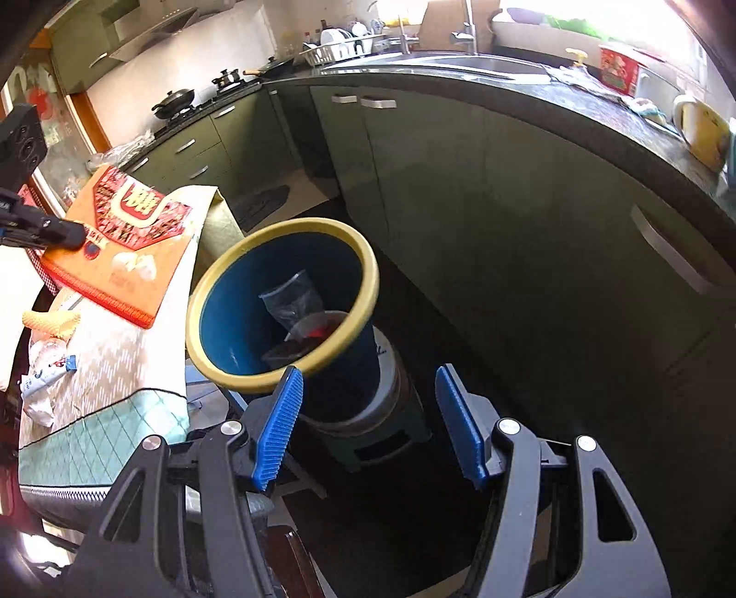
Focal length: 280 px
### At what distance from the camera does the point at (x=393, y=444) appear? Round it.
66 cm

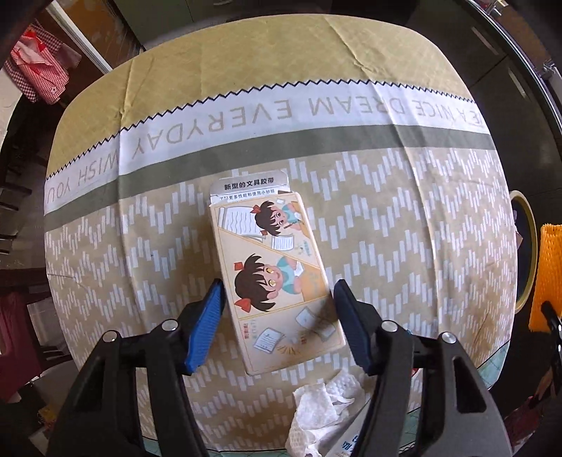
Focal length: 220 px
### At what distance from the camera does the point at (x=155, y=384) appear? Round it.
4 cm

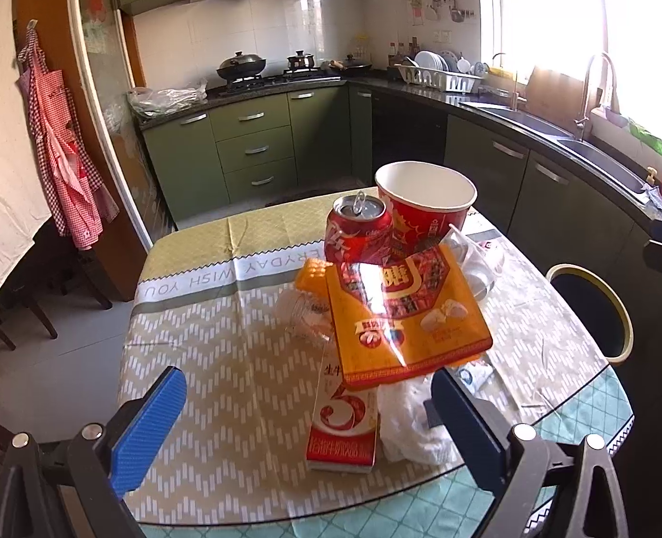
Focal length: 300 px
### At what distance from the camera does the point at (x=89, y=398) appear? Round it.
90 cm

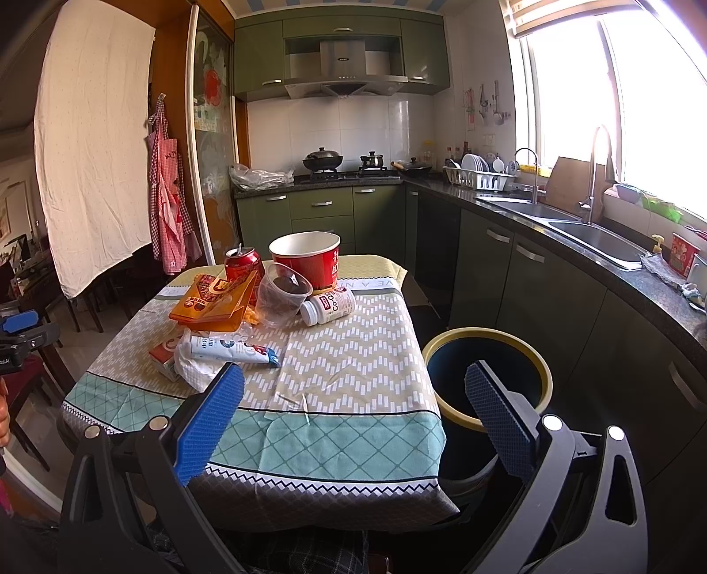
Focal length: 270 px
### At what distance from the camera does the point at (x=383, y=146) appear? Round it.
220 cm

